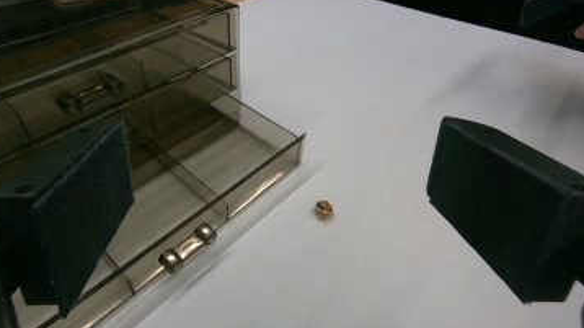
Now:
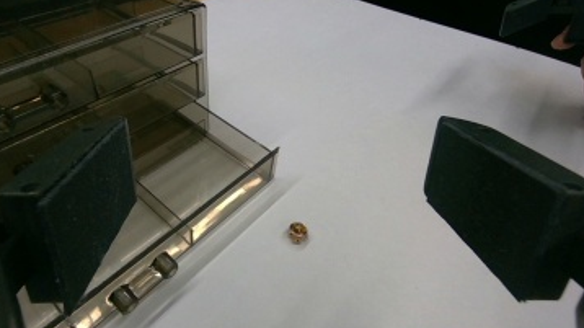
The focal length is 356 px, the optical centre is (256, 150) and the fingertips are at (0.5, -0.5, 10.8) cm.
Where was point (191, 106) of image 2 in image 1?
[223, 99]
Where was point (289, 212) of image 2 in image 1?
[316, 192]
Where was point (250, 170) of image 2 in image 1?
[276, 155]
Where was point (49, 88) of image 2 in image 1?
[108, 78]
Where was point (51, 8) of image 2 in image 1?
[102, 14]
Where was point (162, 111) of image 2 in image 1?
[195, 104]
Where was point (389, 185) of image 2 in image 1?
[410, 169]
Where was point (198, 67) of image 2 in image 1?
[231, 62]
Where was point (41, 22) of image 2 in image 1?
[95, 25]
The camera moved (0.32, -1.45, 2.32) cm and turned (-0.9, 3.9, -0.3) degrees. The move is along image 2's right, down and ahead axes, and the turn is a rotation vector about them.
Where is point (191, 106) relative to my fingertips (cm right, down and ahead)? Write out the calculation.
Match in image 1: (223, 99)
Lens distortion: small, but there's too little parallax to triangulate reliably
Depth: about 26.3 cm
Right of the camera = (x - centre x) * depth / focal length = (191 - 256) * 26.3 / 356 = -4.8 cm
Down from the camera = (y - centre y) * depth / focal length = (106 - 150) * 26.3 / 356 = -3.3 cm
From the fingertips = (right, down, depth) - fingertips = (-4.8, -3.3, 26.3) - (0.5, -0.5, 10.8) = (-5.3, -2.8, 15.5) cm
If I closed now, would that point be between the fingertips? no
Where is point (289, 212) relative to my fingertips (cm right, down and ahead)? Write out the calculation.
Match in image 1: (316, 192)
Lens distortion: small
Without the rotation = (316, 192) rotated by (0.9, -3.9, 0.3) degrees = (291, 186)
Parallax in y = 186 - 212 = -26 px
Pixels from centre = 186 - 150 = 36 px
Depth = (focal length * move down - pixels from centre * move ahead) / parallax = (356 * (-1.45) - 36 * 2.32) / (-26) = (-516.2 - 83.52) / (-26) = -599.72 / (-26) = 23.1 cm
Right of the camera = (x - centre x) * depth / focal length = (289 - 256) * 23.1 / 356 = 2.1 cm
Down from the camera = (y - centre y) * depth / focal length = (212 - 150) * 23.1 / 356 = 4.0 cm
From the fingertips = (right, down, depth) - fingertips = (2.1, 4.0, 23.1) - (0.5, -0.5, 10.8) = (1.6, 4.5, 12.3) cm
If I closed now, would that point be between the fingertips? no
